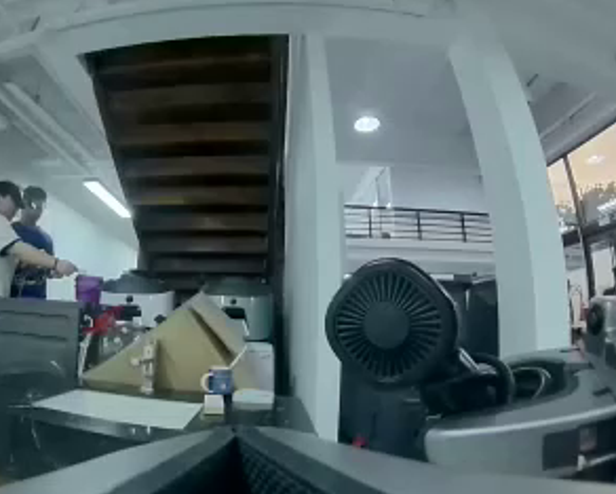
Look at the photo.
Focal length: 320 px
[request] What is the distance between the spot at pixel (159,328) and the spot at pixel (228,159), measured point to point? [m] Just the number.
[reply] 1.72
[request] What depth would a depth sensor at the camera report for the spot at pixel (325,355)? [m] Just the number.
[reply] 1.26
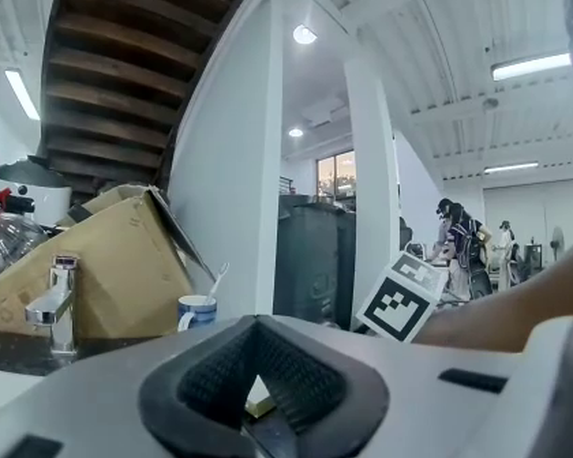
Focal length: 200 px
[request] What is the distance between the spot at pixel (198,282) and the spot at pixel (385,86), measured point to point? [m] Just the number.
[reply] 2.70
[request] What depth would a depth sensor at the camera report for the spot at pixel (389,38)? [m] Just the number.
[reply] 1.40
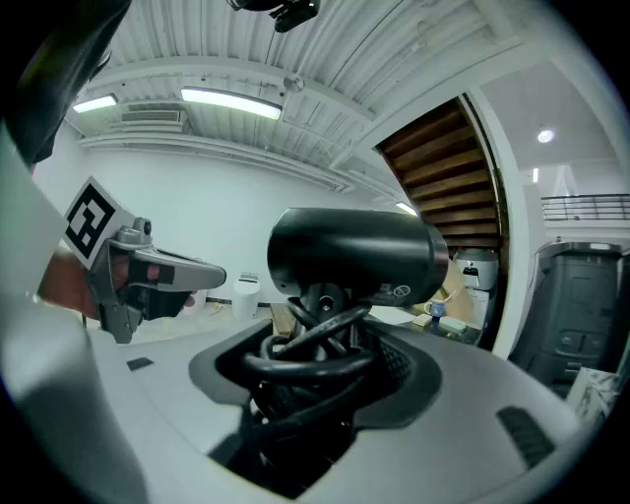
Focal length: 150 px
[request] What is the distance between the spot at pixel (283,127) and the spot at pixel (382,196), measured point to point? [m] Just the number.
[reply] 2.59
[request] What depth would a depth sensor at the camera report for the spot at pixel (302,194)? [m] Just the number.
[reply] 2.87
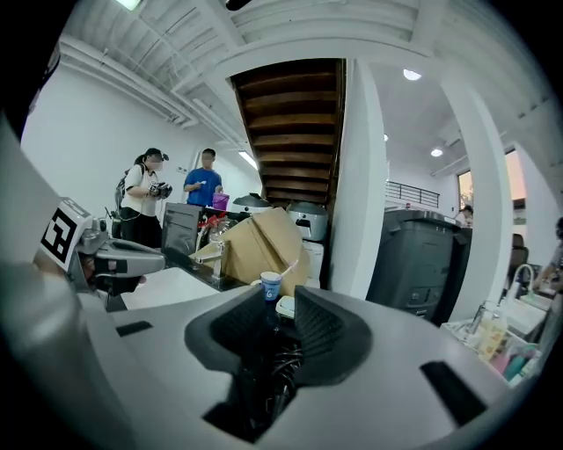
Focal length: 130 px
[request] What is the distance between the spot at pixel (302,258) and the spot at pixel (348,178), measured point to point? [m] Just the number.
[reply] 0.99
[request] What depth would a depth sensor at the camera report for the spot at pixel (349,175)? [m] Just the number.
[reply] 1.21
